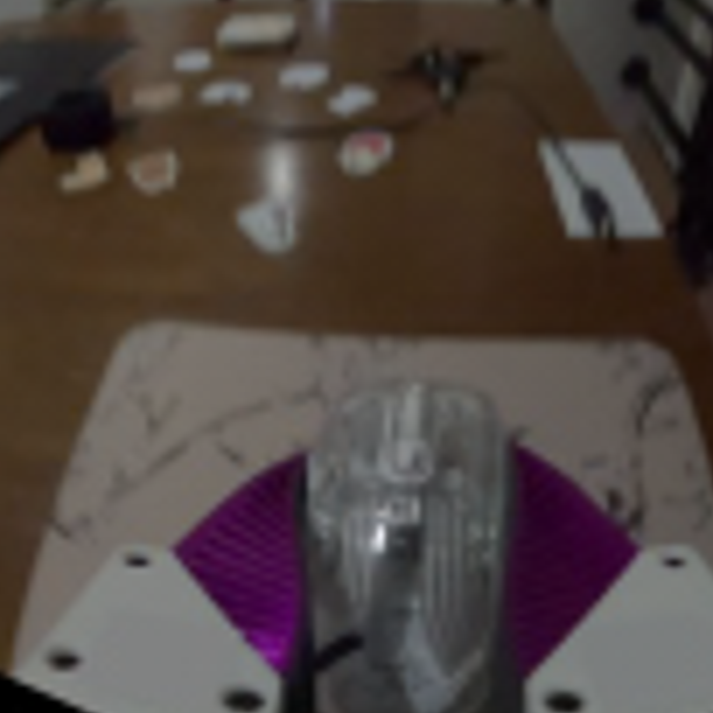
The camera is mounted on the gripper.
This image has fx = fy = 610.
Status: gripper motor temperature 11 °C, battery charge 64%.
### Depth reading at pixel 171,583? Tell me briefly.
I'd say 0.114 metres.

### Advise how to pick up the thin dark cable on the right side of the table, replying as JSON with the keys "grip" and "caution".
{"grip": "pinch gently near the thicker dark end", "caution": "lift slowly so the cord does not snag or drag other items"}

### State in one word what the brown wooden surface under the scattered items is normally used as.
Table

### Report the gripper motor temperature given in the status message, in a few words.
11 °C

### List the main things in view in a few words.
Wooden table, marbled mat, white sheet, dark cable, small pale pieces, gripper

